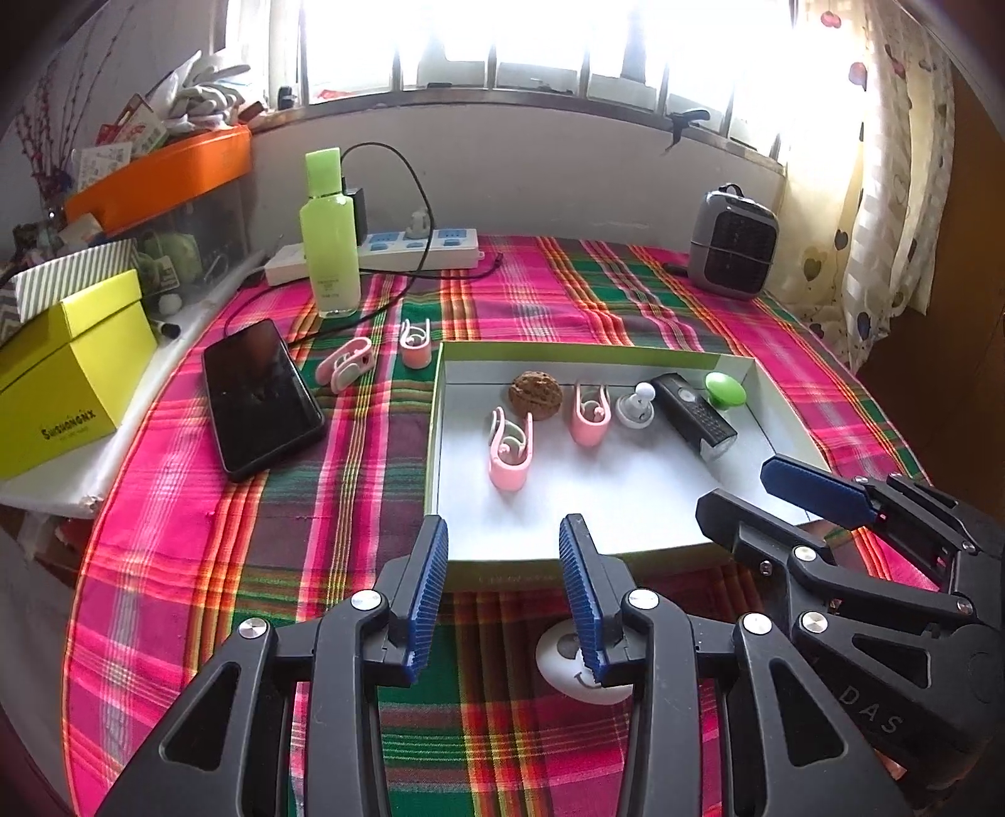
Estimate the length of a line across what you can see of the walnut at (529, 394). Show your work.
True span: about 3.2 cm
Endpoints: (508, 391), (562, 400)
Apparent span = sqrt((562 - 508)^2 + (400 - 391)^2) = 55 px
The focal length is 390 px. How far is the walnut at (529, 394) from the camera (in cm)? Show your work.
Depth = focal length * true span / apparent span = 390 * 3.2 / 55 = 22.7 cm
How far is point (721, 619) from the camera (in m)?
0.154
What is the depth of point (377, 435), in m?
0.225
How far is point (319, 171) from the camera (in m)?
0.232
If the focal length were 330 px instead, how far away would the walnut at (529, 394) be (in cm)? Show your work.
Depth = focal length * true span / apparent span = 330 * 3.2 / 55 = 19.2 cm
